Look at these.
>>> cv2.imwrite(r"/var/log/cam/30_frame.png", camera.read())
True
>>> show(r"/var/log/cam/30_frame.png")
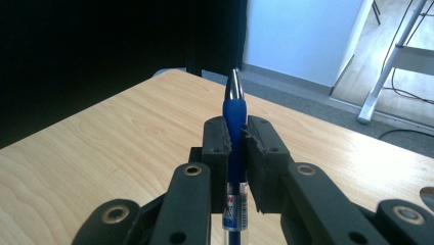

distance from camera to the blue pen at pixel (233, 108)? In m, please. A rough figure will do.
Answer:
0.1 metres.
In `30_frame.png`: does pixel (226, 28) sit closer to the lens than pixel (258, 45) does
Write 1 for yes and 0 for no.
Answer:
1
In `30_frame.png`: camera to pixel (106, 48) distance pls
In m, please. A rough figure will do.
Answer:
1.0 metres.
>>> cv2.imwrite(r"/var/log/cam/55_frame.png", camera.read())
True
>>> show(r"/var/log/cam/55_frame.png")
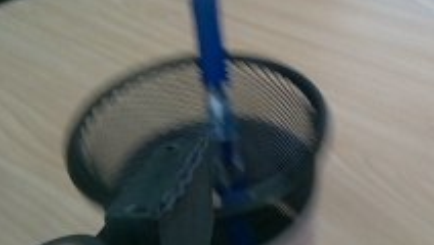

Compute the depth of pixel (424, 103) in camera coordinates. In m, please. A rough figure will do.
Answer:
0.3 metres.
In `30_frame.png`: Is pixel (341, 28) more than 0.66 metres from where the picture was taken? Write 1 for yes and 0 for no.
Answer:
1
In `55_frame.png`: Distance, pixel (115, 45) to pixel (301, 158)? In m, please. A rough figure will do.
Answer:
0.3 metres.
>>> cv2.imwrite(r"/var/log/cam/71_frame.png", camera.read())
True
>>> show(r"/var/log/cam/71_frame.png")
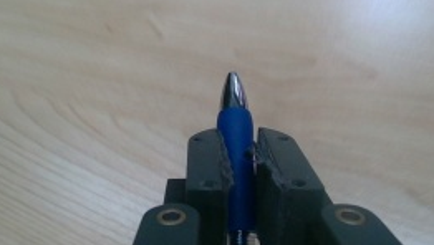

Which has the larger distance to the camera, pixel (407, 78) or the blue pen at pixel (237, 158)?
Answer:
Pixel (407, 78).
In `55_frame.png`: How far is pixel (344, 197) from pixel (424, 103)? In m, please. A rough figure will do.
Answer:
0.1 metres.
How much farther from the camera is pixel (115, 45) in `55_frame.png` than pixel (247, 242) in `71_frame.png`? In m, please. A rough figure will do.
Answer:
0.3 metres.
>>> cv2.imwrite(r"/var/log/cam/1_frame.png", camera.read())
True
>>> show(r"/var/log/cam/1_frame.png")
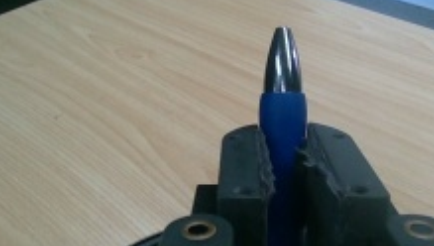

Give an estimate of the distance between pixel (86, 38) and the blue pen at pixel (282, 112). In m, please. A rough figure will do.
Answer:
0.3 metres.
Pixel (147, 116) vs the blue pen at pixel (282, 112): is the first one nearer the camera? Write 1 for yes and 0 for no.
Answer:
0
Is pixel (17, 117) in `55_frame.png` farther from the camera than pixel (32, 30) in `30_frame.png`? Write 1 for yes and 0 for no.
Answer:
0
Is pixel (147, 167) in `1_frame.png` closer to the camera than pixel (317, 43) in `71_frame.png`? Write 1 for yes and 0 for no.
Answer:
0
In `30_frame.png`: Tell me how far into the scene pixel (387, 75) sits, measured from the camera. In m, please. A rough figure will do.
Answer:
1.5 metres.
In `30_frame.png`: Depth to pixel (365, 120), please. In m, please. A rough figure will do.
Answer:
1.4 metres.
